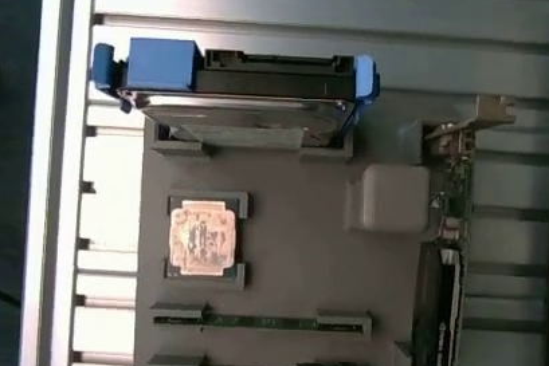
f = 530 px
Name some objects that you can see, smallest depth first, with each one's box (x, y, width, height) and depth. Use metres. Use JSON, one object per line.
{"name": "hard drive", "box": [93, 39, 286, 111], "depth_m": 0.220}
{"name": "green RAM stick", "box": [152, 303, 220, 34], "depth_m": 0.341}
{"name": "copper CPU chip", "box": [169, 200, 67, 76], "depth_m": 0.350}

